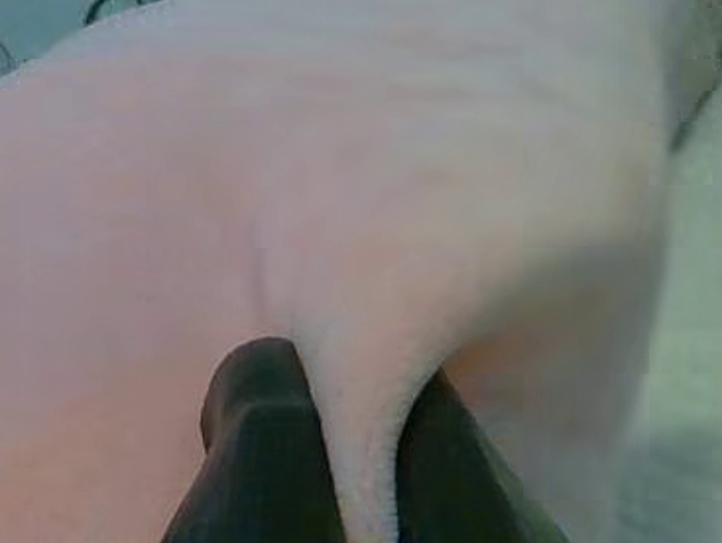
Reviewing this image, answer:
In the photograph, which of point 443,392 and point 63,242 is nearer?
point 443,392

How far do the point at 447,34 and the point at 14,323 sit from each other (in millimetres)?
105

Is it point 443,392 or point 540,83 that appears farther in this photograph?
point 540,83

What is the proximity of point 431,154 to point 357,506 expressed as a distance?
67 millimetres

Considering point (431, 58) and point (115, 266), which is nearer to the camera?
point (115, 266)

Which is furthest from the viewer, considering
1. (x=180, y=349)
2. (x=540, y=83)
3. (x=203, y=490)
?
(x=540, y=83)

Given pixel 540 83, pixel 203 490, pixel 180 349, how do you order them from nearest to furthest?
pixel 203 490, pixel 180 349, pixel 540 83

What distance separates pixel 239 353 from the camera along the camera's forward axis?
3.21 inches

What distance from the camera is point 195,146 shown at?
13.7 centimetres

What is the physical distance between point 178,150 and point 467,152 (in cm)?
5.0

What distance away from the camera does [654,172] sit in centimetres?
13.0

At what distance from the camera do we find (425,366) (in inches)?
2.94

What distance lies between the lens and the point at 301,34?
171mm

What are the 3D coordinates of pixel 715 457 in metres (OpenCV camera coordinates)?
(0.169, 0.090, 0.396)

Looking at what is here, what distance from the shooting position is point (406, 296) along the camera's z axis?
8.0 cm

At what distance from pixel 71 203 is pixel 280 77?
0.155 feet

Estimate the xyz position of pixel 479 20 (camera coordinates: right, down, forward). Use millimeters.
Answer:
(25, -53, 177)

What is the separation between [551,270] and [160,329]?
2.11 inches

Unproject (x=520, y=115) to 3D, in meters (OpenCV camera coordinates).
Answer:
(0.026, -0.025, 0.136)

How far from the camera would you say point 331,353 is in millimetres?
76

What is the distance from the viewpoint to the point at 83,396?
0.104m

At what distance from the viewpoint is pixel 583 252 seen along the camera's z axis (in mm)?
102
